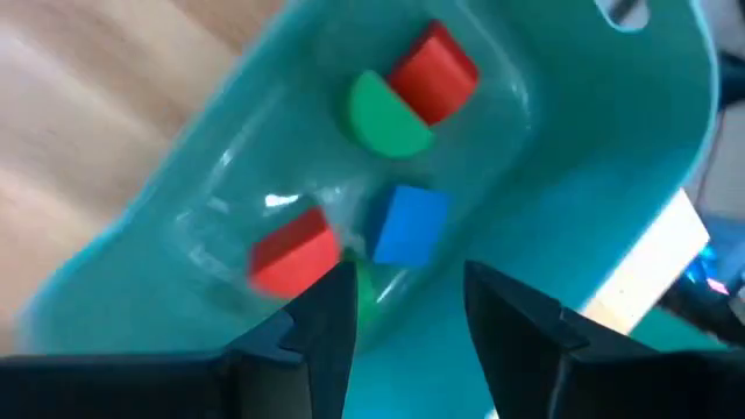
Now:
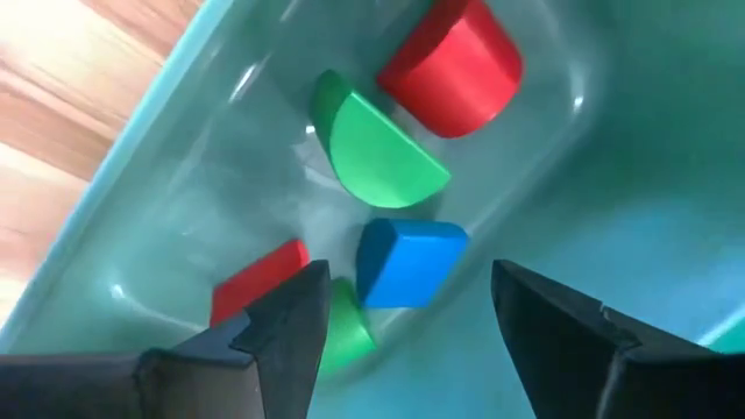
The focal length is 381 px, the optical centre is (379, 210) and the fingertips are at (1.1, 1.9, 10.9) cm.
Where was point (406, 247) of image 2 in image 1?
[405, 204]
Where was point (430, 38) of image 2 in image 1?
[414, 49]
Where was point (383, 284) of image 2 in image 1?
[388, 239]
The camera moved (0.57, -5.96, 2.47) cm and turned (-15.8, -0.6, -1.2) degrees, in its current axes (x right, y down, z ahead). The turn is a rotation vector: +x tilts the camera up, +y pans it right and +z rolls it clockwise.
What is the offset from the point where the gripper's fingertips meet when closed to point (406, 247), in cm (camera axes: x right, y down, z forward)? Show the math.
In image 1: (405, 204)
Lens distortion: small
With the camera's turn undone = (405, 204) rotated by (15.8, 0.6, 1.2) degrees = (412, 96)
Parallax in y = 96 - 247 = -151 px
Pixels from centre = 96 - 210 = -114 px
Depth = (focal length · move down - pixels from centre · move ahead) / parallax = (381 · (-5.96) - (-114) · 2.47) / (-151) = (-2270.76 - (-281.58)) / (-151) = -1989.18 / (-151) = 13.2 cm
Right of the camera = (x - centre x) · depth / focal length = (406 - 379) · 13.2 / 381 = 0.9 cm
Down from the camera = (y - centre y) · depth / focal length = (247 - 210) · 13.2 / 381 = 1.3 cm
Offset = (right, down, depth) - fingertips = (0.9, 1.3, 13.2) - (1.1, 1.9, 10.9) = (-0.2, -0.6, 2.3) cm
Would closing now pinch that exact spot? no
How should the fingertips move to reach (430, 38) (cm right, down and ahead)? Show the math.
In image 1: (414, 49)
Lens distortion: small
With the camera's turn undone = (414, 49) rotated by (15.8, 0.6, 1.2) degrees = (430, -95)
Parallax in y = -95 - 38 = -133 px
Pixels from centre = -95 - 210 = -305 px
Depth = (focal length · move down - pixels from centre · move ahead) / parallax = (381 · (-5.96) - (-305) · 2.47) / (-133) = (-2270.76 - (-753.35)) / (-133) = -1517.41 / (-133) = 11.4 cm
Right of the camera = (x - centre x) · depth / focal length = (430 - 379) · 11.4 / 381 = 1.5 cm
Down from the camera = (y - centre y) · depth / focal length = (38 - 210) · 11.4 / 381 = -5.1 cm
Offset = (right, down, depth) - fingertips = (1.5, -5.1, 11.4) - (1.1, 1.9, 10.9) = (0.4, -7.0, 0.5) cm
Would closing now pinch that exact spot? no
